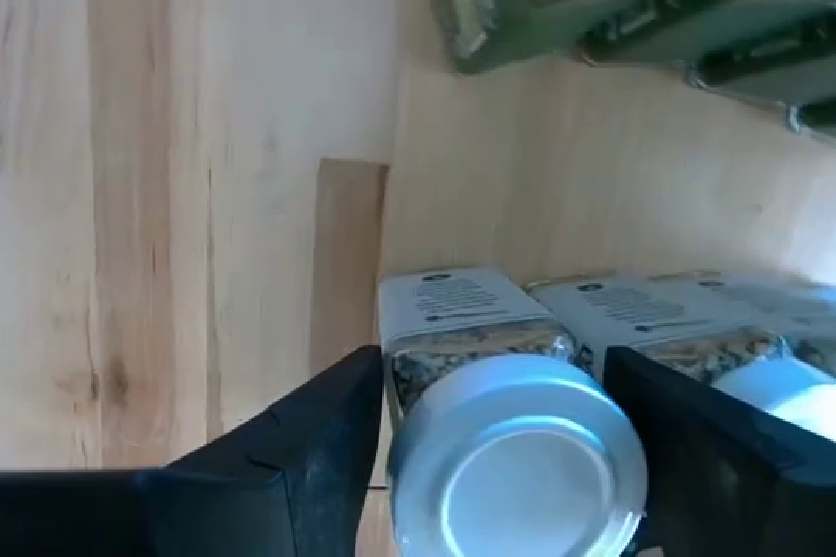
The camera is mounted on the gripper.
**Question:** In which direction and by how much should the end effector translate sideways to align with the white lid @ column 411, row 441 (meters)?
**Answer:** left: 0.017m

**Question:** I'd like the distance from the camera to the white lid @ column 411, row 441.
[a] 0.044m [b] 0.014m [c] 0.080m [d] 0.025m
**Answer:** c

